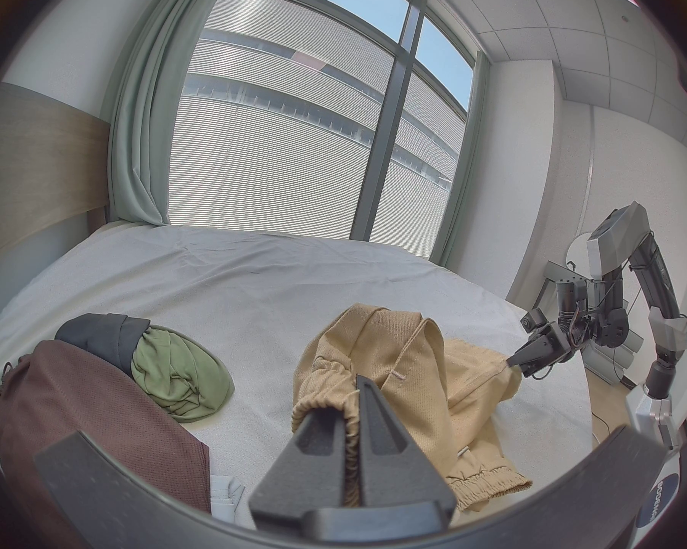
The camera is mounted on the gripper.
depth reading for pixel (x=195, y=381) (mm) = 173
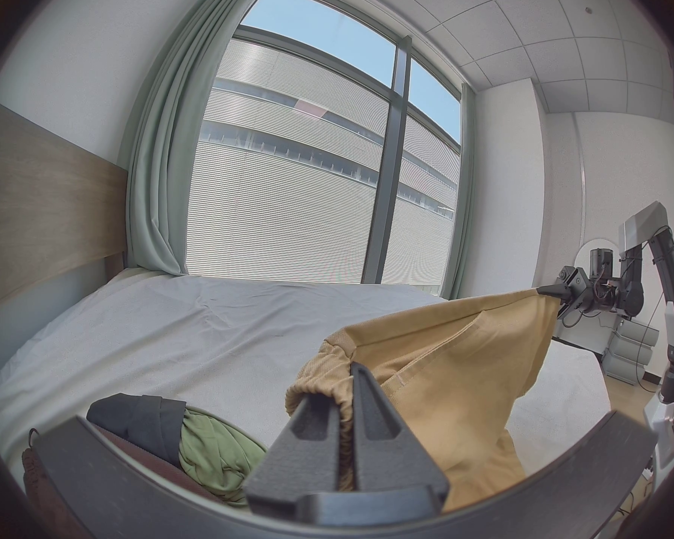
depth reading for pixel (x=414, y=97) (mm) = 1435
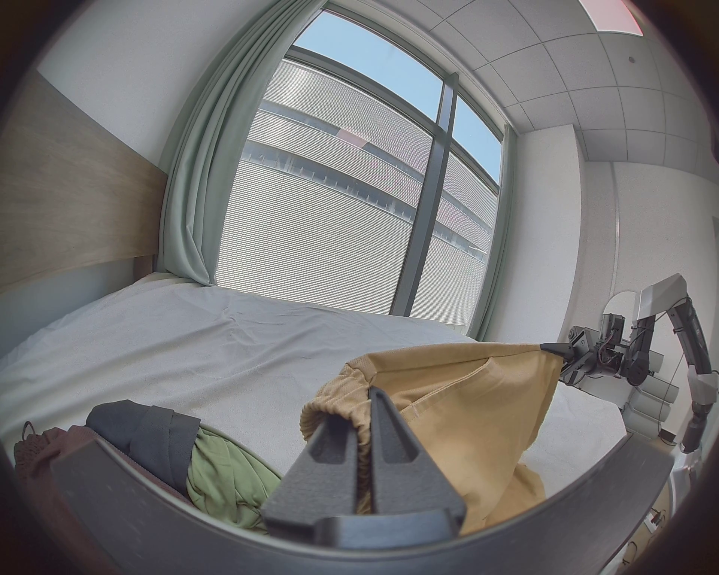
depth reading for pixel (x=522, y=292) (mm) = 1585
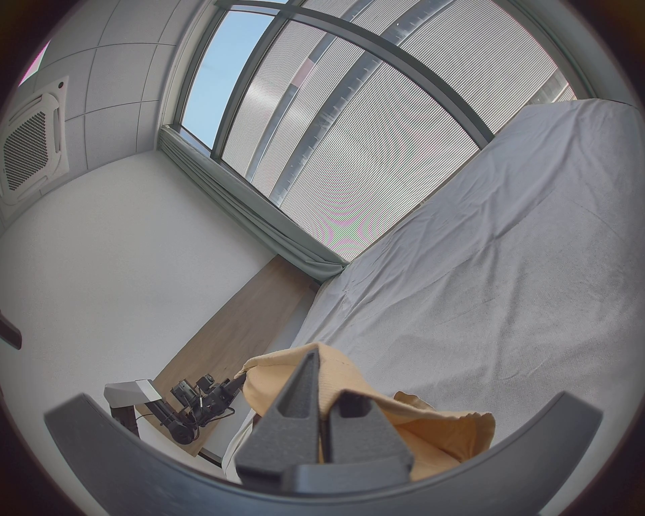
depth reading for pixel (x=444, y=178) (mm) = 907
